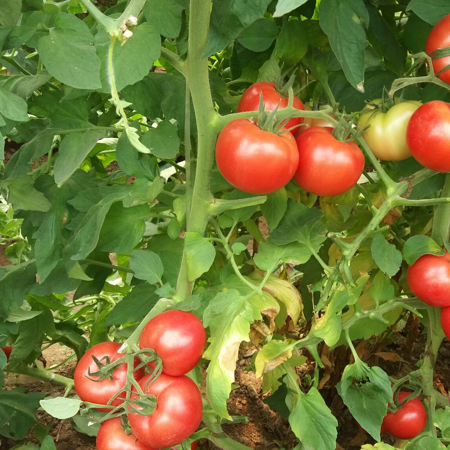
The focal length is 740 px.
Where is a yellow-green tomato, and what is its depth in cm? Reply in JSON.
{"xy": [388, 130], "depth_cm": 66.9}
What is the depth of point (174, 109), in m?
0.713
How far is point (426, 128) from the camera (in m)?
0.620
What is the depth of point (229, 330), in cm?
64.4
